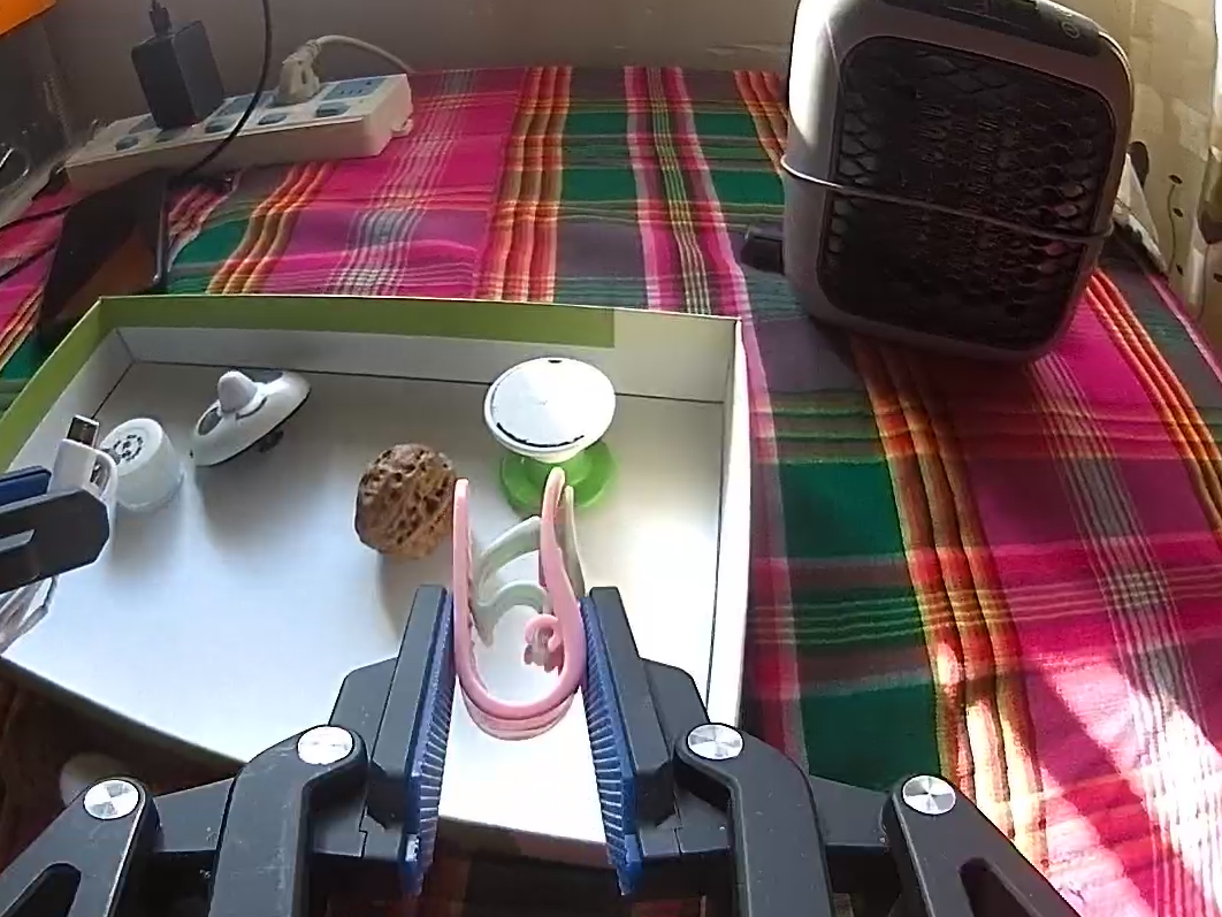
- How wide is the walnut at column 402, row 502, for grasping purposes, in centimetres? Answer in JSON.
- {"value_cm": 2.4}
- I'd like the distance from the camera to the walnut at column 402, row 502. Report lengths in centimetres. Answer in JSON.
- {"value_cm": 17.9}
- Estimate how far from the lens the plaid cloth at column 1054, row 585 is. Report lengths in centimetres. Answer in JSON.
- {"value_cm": 16.2}
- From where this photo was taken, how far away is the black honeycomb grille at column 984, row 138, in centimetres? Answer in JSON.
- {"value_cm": 16.3}
